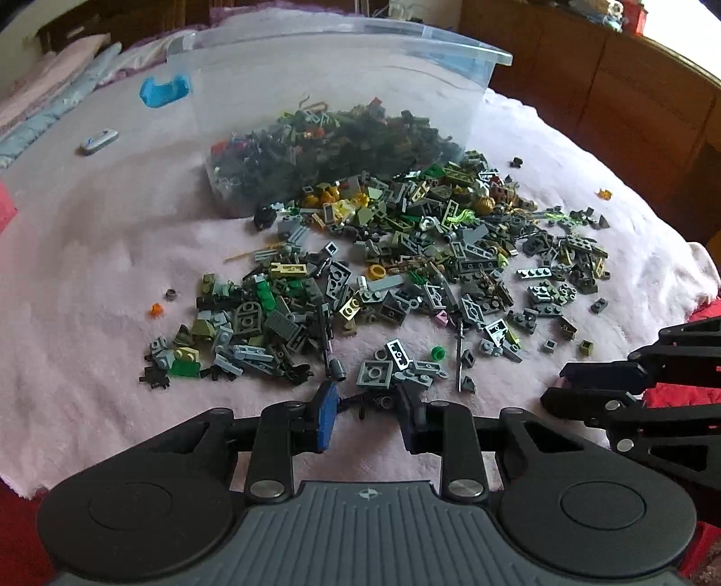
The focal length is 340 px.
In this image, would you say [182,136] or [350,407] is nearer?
[350,407]

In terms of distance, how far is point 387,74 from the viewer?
20.5cm

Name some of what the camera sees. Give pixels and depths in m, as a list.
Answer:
- fluffy pale pink blanket (112, 270): 0.205 m

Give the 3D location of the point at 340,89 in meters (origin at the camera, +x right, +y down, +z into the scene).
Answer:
(-0.020, -0.156, 0.203)

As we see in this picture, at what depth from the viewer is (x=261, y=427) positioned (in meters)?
0.086

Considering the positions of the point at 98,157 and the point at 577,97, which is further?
the point at 577,97

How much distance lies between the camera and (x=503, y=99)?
585mm

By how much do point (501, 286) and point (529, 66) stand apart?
5.551 feet

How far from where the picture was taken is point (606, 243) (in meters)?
0.273

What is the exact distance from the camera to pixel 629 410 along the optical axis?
112mm

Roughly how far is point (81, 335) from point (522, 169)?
0.459m

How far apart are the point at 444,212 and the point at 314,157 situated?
111 mm

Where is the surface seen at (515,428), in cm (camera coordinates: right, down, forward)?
(4.0, 3.3, 8.2)

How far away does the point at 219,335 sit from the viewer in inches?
6.80

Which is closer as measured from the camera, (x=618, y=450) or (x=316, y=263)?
(x=618, y=450)

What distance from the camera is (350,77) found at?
19.7 centimetres

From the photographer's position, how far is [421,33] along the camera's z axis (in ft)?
0.981

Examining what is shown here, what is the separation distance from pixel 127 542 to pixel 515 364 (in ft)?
0.654
